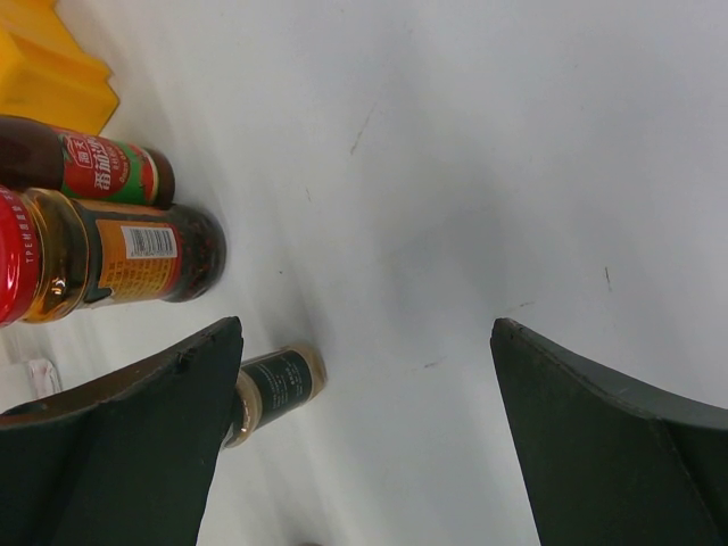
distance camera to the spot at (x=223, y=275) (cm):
30.5
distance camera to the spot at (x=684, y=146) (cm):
20.3
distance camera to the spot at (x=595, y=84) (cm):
21.6
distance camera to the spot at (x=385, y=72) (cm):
25.5
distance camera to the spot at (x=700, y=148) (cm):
20.1
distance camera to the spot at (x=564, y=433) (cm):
9.5
